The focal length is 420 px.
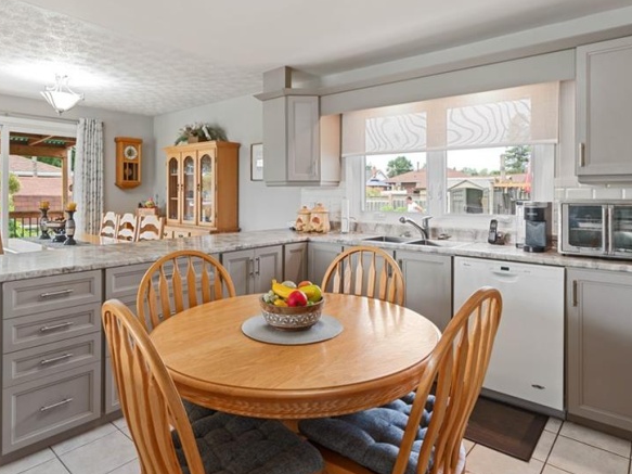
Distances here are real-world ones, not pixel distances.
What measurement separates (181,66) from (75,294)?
2479mm

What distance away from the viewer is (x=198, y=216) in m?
5.15

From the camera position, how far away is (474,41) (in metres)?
3.06

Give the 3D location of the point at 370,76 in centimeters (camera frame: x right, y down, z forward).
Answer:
(48, -143, 367)

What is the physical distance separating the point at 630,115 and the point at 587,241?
728 millimetres

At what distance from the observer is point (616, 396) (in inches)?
88.8

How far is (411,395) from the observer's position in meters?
1.63

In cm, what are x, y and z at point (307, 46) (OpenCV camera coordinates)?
(-7, -148, 316)

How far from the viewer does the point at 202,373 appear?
1.22 meters

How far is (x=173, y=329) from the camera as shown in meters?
1.61

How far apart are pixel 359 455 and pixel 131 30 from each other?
2909 mm

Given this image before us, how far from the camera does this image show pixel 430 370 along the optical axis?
3.60 feet

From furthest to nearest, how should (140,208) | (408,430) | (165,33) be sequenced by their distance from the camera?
1. (140,208)
2. (165,33)
3. (408,430)

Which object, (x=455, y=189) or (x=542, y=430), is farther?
(x=455, y=189)

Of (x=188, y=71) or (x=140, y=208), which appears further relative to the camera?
(x=140, y=208)

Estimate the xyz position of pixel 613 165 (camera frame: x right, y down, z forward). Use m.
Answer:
(1.67, -0.41, 2.37)

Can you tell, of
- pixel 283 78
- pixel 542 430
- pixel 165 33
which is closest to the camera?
pixel 542 430

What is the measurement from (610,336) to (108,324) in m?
2.38

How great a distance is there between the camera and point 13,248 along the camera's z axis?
394cm

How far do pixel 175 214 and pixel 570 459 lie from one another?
4.81m

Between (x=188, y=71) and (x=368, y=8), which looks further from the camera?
(x=188, y=71)

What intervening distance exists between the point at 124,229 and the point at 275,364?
389 centimetres

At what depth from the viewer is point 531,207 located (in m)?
2.61
